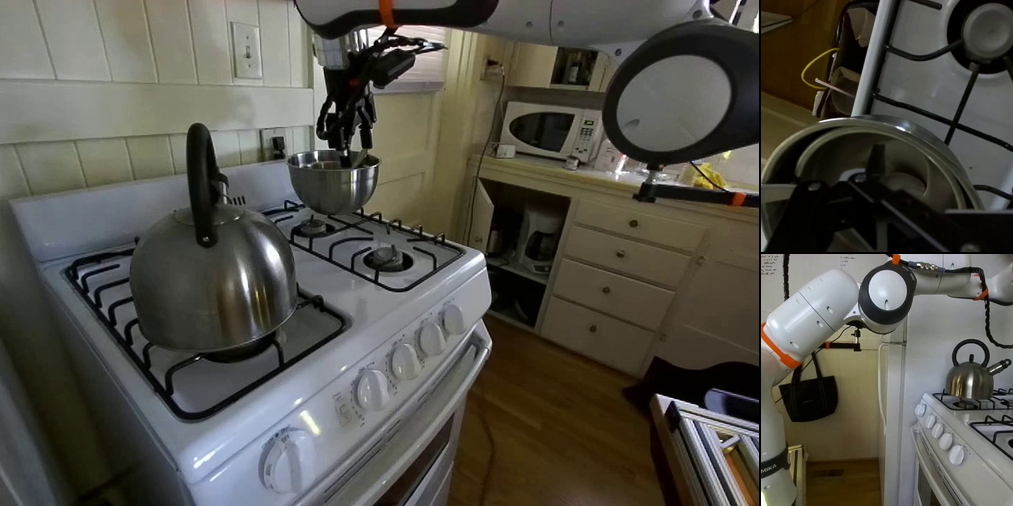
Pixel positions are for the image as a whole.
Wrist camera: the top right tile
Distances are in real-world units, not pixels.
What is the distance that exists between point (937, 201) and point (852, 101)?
1.146 feet

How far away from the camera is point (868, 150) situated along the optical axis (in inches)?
11.12

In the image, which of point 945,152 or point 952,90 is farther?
point 952,90

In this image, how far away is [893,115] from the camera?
324mm

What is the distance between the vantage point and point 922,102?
1.105 ft

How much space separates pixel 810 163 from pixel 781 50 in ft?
4.044

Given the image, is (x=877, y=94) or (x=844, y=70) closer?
(x=877, y=94)

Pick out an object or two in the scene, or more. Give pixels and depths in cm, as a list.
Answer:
- utensil handle [770, 193]: 23.9 cm

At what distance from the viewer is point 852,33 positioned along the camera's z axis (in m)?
0.550

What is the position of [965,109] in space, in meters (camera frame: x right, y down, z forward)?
(0.101, -0.021, 0.324)

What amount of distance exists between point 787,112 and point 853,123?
3.954ft

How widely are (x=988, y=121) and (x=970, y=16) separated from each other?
0.420 feet

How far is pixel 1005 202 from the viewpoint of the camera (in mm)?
327

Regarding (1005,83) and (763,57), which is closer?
(1005,83)

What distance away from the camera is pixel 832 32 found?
121.3 centimetres

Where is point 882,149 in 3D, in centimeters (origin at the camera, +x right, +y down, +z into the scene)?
(-0.2, 1.4, 14.8)

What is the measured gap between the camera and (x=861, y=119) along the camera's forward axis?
0.196 m

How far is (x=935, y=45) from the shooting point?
0.303 m
